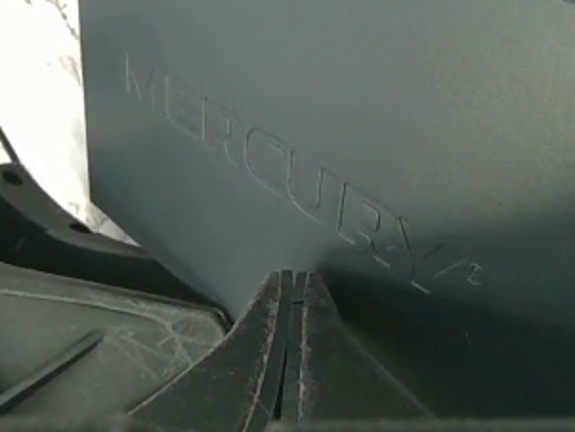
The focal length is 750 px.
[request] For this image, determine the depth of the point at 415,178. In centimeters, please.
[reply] Close to 12.0 cm.
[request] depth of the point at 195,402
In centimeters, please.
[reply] Its depth is about 8.5 cm.
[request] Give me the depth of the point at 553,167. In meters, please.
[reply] Roughly 0.099 m.
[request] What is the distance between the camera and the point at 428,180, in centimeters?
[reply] It's roughly 11.8 cm from the lens.
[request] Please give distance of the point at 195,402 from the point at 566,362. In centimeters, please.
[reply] Looks like 5.6 cm.
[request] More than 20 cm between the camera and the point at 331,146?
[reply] No.
